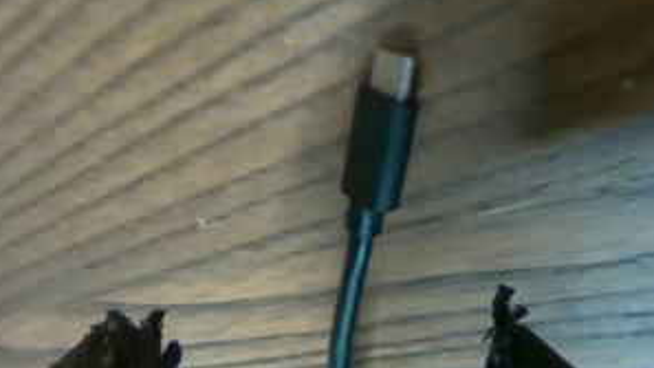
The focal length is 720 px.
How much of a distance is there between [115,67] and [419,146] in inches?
2.70

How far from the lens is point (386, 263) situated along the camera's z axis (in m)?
0.14

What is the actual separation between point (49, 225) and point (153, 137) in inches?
1.95

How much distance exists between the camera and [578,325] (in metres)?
0.13

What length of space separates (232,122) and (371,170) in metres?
0.03

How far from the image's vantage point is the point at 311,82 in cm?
13.2

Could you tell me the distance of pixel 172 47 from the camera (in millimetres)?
143

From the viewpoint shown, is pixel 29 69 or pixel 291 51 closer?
pixel 291 51

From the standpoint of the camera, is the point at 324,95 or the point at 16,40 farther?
the point at 16,40

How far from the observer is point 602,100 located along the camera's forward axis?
0.364ft

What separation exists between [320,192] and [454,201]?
2.7 cm

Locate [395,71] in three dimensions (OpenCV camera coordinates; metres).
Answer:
(0.012, -0.019, 0.121)

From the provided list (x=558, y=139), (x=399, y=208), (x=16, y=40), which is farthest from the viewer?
(x=16, y=40)

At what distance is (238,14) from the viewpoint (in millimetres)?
132

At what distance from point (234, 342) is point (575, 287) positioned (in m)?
0.08

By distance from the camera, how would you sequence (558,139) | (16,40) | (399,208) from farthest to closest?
(16,40), (399,208), (558,139)

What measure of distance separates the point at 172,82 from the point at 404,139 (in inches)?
2.06

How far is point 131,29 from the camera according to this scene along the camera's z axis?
0.477 feet

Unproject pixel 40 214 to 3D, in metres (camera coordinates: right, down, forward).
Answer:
(-0.073, 0.008, 0.185)

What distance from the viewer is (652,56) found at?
0.10m

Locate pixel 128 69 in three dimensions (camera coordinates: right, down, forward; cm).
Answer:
(-4.2, -2.4, 15.0)

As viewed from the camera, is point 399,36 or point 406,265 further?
point 406,265

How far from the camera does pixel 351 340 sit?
154 mm
